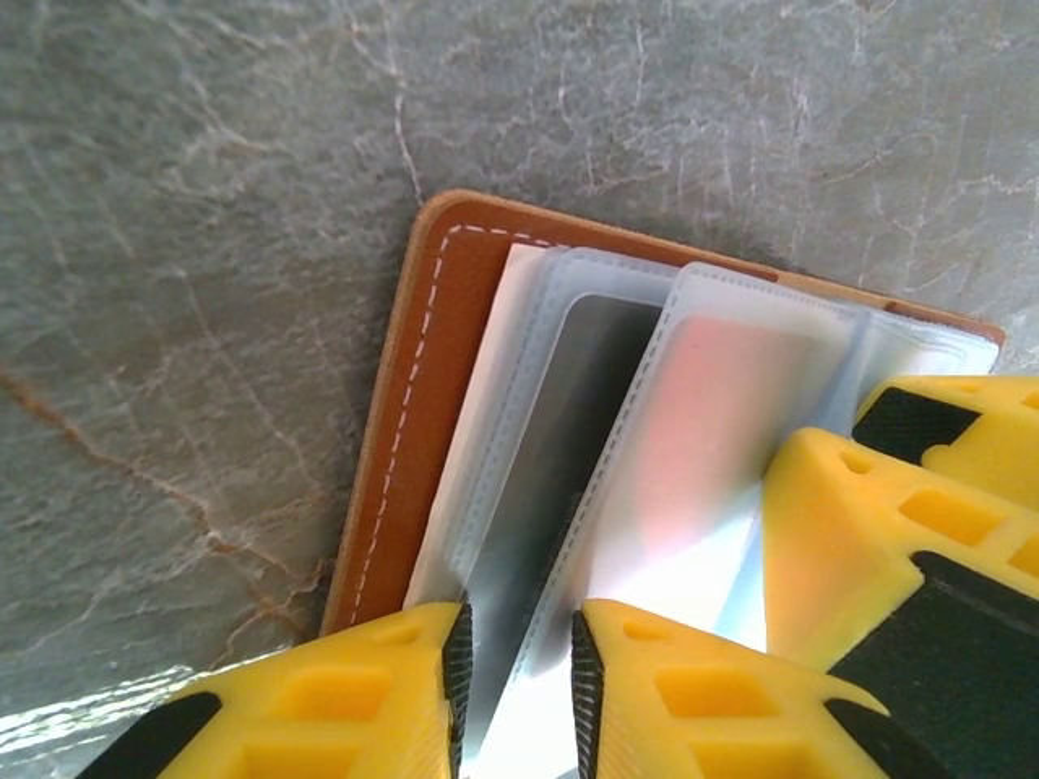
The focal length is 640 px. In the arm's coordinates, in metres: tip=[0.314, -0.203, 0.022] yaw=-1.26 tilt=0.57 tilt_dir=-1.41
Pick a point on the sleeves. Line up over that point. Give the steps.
Sleeves: at (536, 325)
Going straight down, the gripper lands at: (506, 610)
Offset right in the picture ≈ 0.006 m
Offset up in the picture ≈ 0.045 m
Picture right, in the arm's axes = (cos(yaw), sin(yaw)) = (cos(-1.26), sin(-1.26)) = (0.306, -0.952)
Picture up, in the arm's axes = (-sin(yaw), cos(yaw)) = (0.952, 0.306)
Move = offset right · picture right + offset up · picture up = 0.006 · (0.306, -0.952) + 0.045 · (0.952, 0.306) = (0.045, 0.008) m
New position = tip + move = (0.314, -0.203) + (0.045, 0.008) = (0.359, -0.195) m
Length of the move = √(0.045² + 0.008²) = 0.046 m
Lined up already (within 0.02 m)? 0.046 ≥ 0.02, so no
